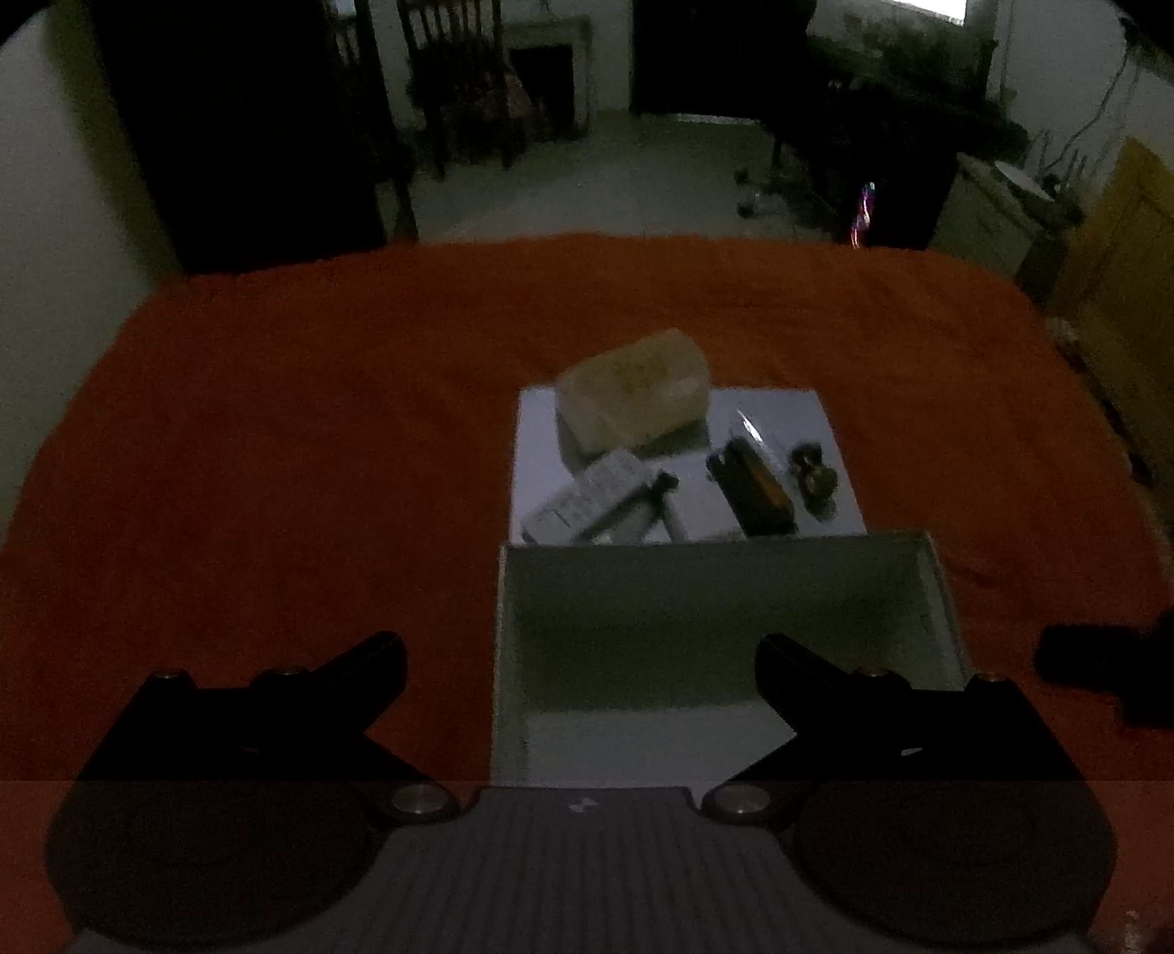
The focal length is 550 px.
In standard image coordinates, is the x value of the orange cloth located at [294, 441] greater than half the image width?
no
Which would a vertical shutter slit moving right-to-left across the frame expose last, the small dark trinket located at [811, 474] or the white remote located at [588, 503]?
the white remote
